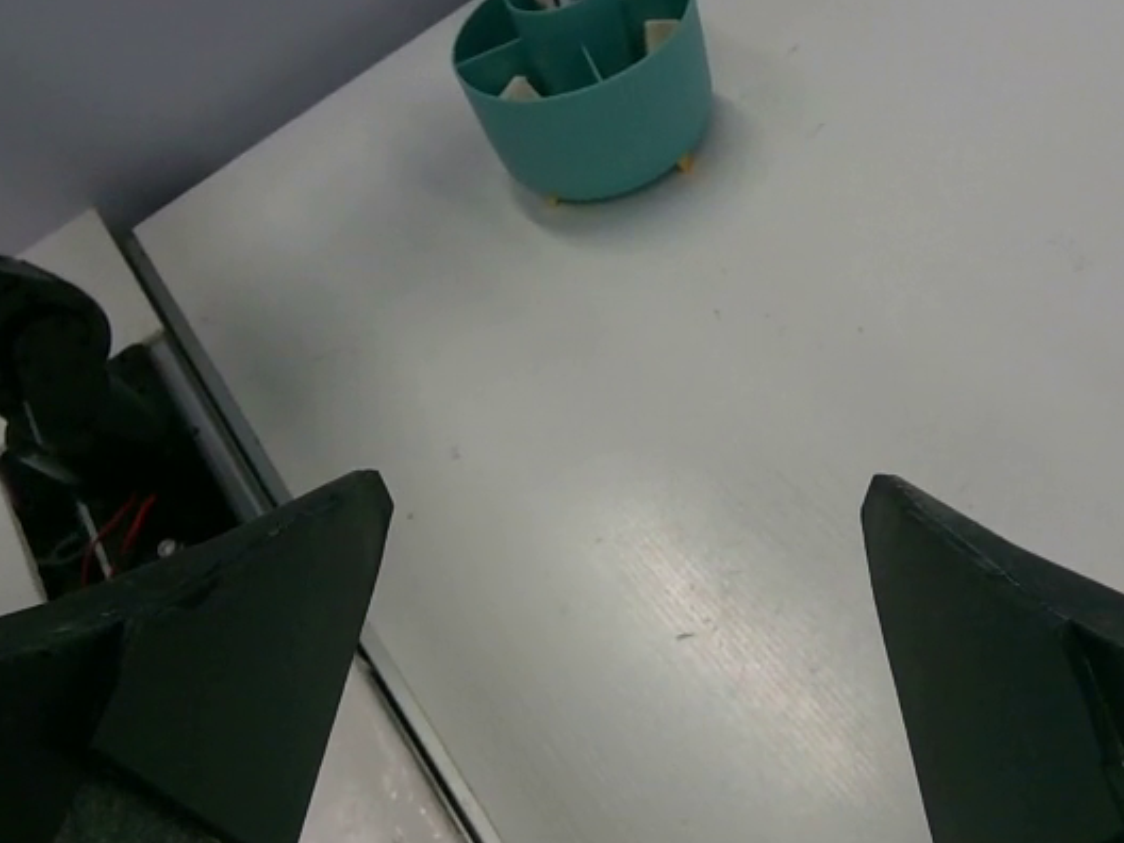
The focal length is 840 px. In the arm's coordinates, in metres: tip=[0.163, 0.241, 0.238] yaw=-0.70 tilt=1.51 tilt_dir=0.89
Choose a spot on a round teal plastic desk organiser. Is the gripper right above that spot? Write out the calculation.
Round teal plastic desk organiser: at (618, 116)
Going straight down, the gripper lands at: (789, 768)
Offset right in the image ≈ -0.055 m
Offset up in the image ≈ 0.321 m
Image right, in the arm's axes = (cos(yaw), sin(yaw)) = (cos(-0.70), sin(-0.70)) = (0.765, -0.644)
Image up, in the arm's axes = (-sin(yaw), cos(yaw)) = (0.644, 0.765)
Move = offset right × image right + offset up × image up = -0.055 × (0.765, -0.644) + 0.321 × (0.644, 0.765) = (0.165, 0.281) m
New position = tip + move = (0.163, 0.241) + (0.165, 0.281) = (0.328, 0.522) m
Length of the move = √(0.165² + 0.281²) = 0.326 m
Lined up (within 0.02 m)? 0.326 ≥ 0.02, so no
